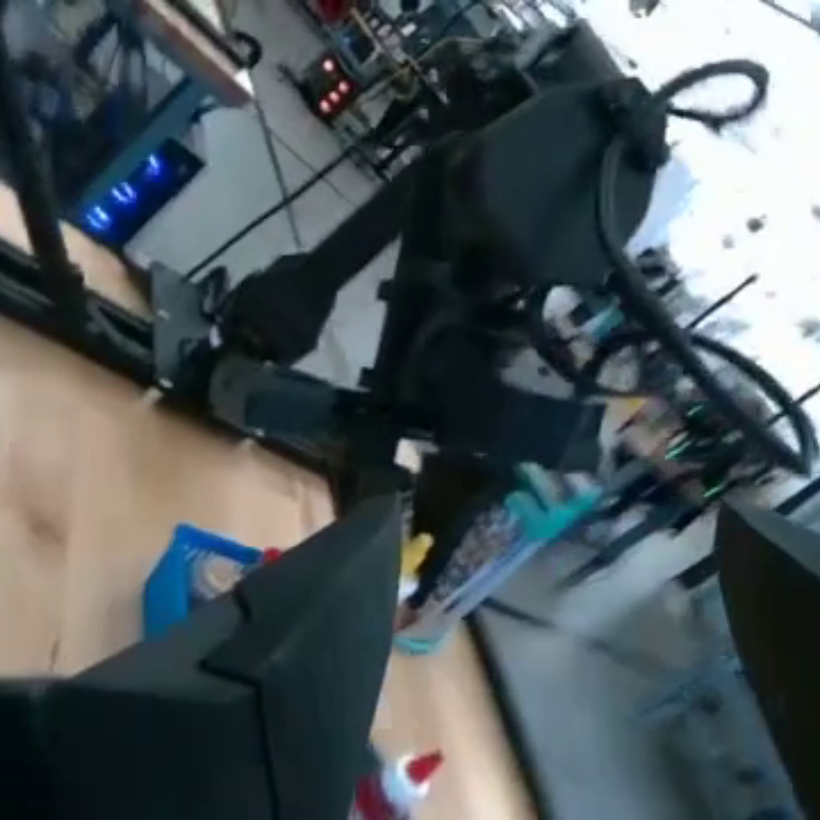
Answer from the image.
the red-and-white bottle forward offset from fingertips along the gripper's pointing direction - 0.249 meters
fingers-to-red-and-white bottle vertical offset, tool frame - 0.325 meters down
